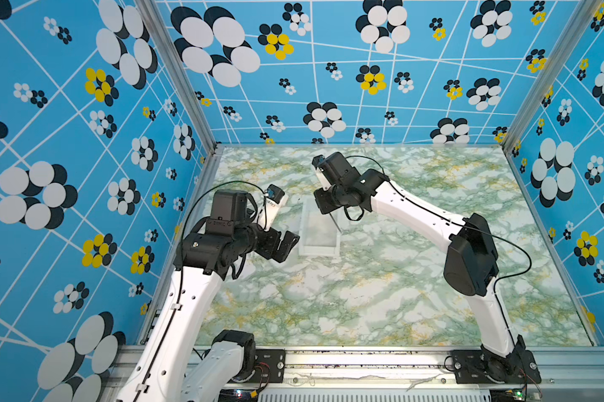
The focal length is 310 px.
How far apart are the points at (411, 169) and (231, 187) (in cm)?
66.0
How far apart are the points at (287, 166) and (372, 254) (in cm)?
46.0
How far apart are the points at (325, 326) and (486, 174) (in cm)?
76.6
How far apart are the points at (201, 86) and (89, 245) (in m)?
0.597
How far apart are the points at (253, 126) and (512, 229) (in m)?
0.982
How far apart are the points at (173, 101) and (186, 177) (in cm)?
27.9
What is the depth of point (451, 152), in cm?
120.7
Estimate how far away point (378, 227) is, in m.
0.998
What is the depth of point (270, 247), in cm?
64.7
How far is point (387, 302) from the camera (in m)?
0.853
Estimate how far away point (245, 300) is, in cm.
85.6
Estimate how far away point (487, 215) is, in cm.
102.3
